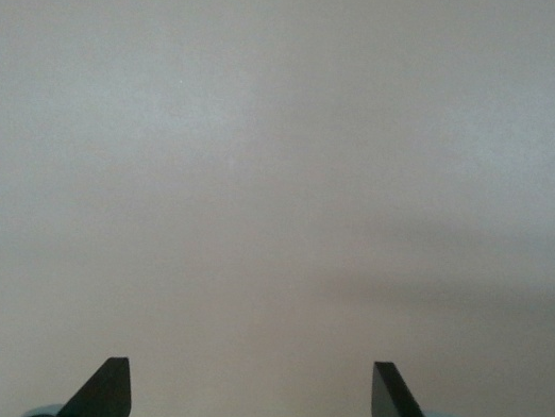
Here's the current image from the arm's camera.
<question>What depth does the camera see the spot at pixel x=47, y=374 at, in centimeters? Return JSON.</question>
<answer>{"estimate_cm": 67}</answer>
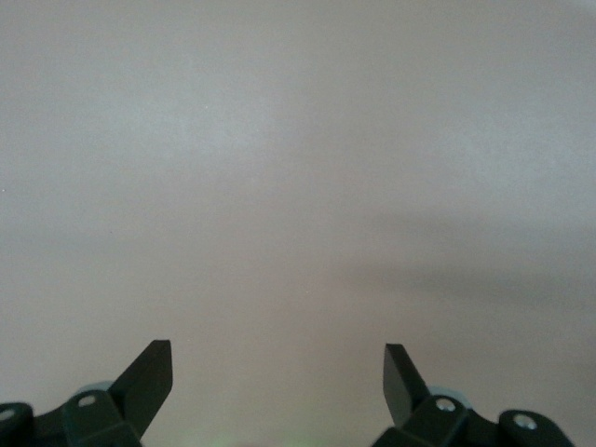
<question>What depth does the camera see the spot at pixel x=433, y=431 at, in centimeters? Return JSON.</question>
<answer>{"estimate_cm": 9}</answer>
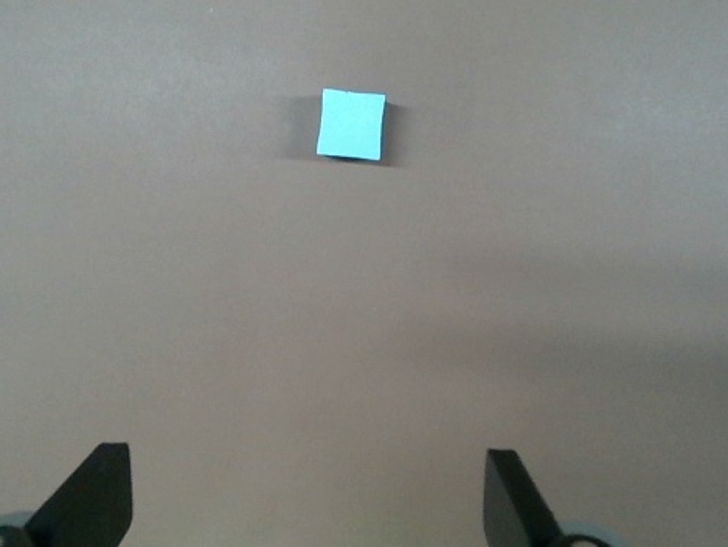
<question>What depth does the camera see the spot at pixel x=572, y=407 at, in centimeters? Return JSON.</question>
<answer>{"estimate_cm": 66}</answer>
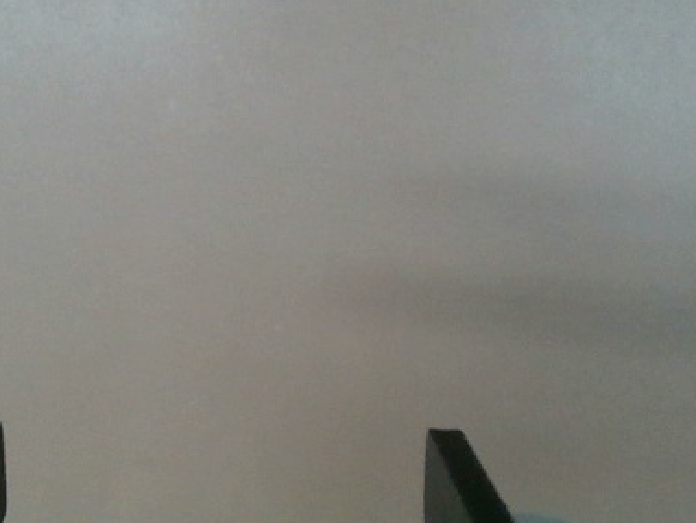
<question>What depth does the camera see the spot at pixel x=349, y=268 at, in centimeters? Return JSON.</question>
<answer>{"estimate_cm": 61}</answer>
